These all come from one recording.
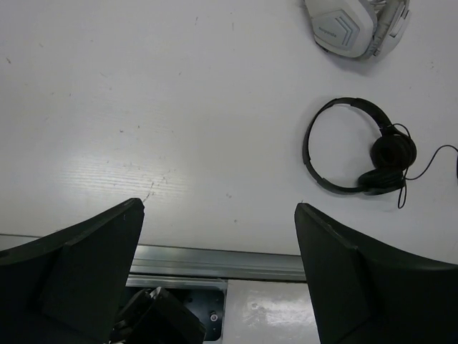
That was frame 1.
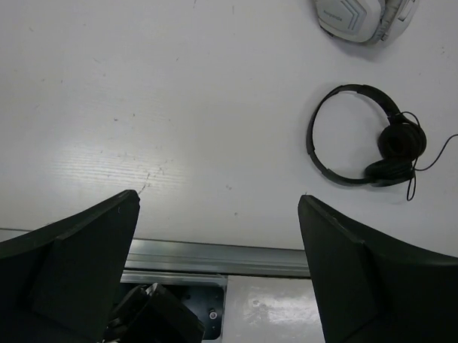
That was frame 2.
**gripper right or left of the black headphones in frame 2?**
Left.

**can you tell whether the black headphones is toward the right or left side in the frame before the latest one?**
Right.

